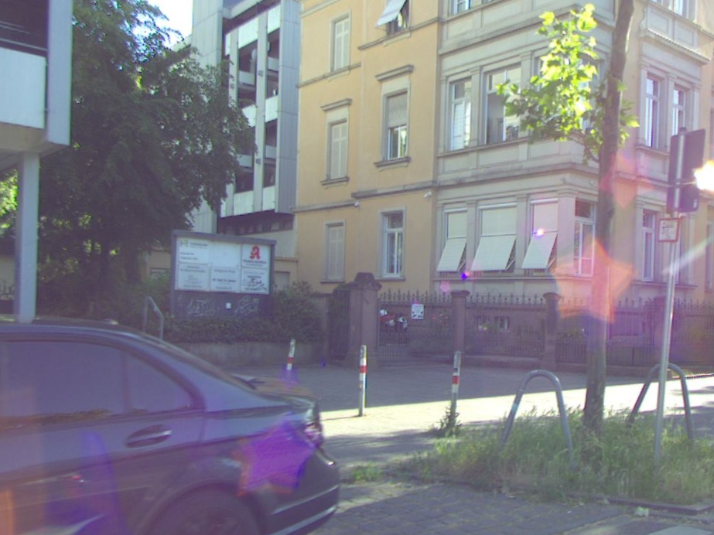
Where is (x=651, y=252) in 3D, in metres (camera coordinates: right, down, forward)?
(9.14, -0.44, 23.58)

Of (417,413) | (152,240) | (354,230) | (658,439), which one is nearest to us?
(658,439)

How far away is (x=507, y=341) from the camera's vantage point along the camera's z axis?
860 inches

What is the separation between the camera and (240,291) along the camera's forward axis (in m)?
17.2

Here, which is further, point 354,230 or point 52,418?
point 354,230

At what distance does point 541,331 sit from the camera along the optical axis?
68.4 feet

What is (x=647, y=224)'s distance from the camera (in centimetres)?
2308

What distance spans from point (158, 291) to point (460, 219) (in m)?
10.9

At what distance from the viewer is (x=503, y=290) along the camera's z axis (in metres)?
22.5

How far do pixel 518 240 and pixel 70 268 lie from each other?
15519 millimetres

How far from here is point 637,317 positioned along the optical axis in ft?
72.9

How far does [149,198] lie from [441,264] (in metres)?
9.02

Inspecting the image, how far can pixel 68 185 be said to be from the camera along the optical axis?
22.3 m

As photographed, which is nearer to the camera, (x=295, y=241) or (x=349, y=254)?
(x=349, y=254)

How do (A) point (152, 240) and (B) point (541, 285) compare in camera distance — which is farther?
(A) point (152, 240)

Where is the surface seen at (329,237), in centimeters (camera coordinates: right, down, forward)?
(-108, -113, 3112)

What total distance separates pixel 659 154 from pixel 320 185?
13567 millimetres

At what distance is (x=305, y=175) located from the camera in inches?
1277

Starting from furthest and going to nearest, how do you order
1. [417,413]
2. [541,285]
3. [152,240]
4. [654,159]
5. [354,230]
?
1. [354,230]
2. [152,240]
3. [654,159]
4. [541,285]
5. [417,413]

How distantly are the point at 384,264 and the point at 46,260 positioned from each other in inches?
480

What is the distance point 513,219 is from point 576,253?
241cm

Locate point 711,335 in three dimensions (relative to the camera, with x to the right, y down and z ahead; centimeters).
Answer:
(980, 181, 2089)

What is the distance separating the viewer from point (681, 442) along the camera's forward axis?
7.71 meters
